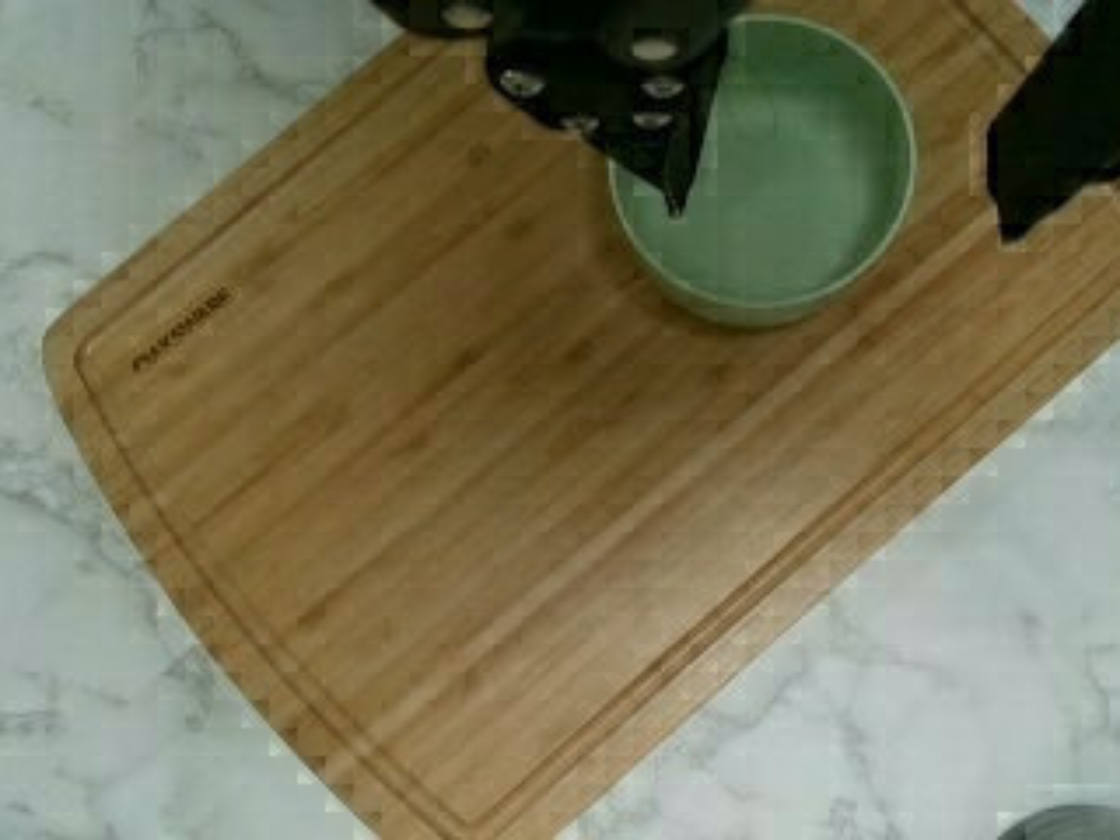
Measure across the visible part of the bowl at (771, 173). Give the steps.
Real size ~ 12.1 cm
Opposite edges: (670, 293), (873, 62)
Size in pixels = sqrt((873 - 670)**2 + (293 - 62)**2) = 308 px
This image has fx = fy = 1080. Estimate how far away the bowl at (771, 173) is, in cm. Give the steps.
Distance from the camera = focal length * real size / size in pixels = 1080 * 12.1 / 308 = 42.4 cm
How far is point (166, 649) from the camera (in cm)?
44.8
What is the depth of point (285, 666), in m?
0.429
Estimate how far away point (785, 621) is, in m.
0.428
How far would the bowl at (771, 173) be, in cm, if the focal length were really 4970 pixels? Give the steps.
Distance from the camera = focal length * real size / size in pixels = 4970 * 12.1 / 308 = 195.2 cm
